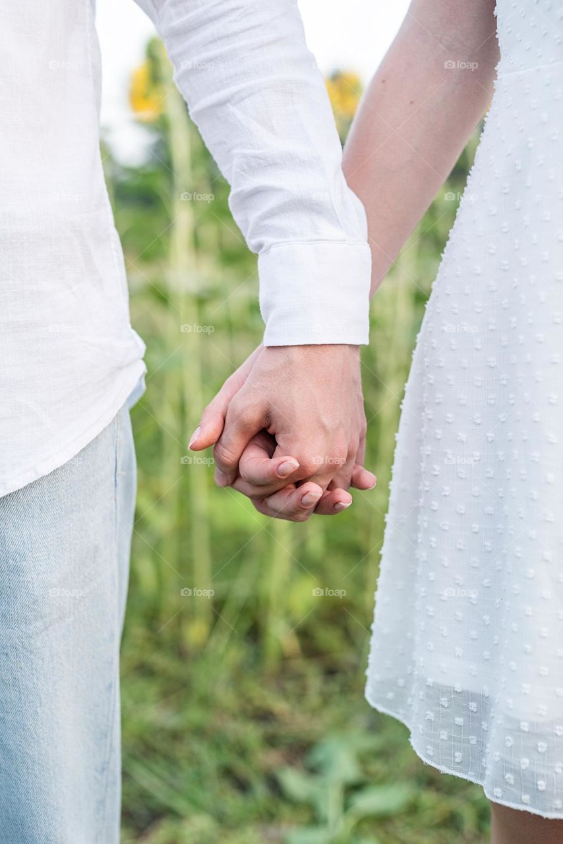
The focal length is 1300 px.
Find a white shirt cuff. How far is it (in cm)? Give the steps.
Pixel: (316, 293)
Edges: (260, 301), (369, 285)
Span in pixels = √((369 − 260)² + (301 − 285)²) = 110 px
Physical span ≈ 10.5 cm
Depth = focal length × physical span ÷ span in pixels = 1300 × 10.5 ÷ 110 = 124.1 cm
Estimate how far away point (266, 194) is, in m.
1.249
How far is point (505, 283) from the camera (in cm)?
120.9
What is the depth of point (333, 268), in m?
1.246
